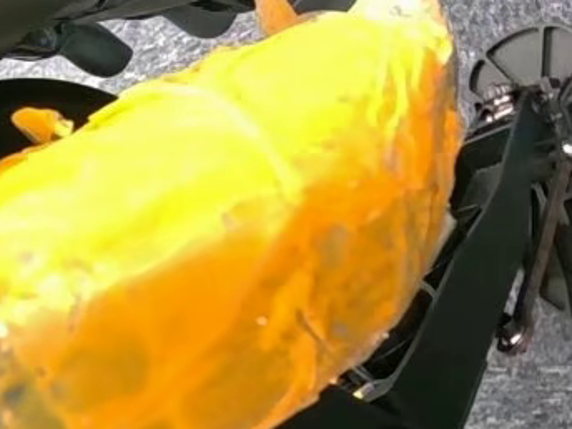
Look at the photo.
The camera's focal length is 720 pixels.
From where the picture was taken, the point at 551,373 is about 0.441 metres away.
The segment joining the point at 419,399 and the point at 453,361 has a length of 0.025 metres.
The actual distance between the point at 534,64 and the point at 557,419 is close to 0.208 metres.
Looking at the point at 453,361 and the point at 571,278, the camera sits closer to the point at 453,361.
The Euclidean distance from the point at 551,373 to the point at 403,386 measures 0.227 metres.
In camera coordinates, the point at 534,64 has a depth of 0.419 metres.
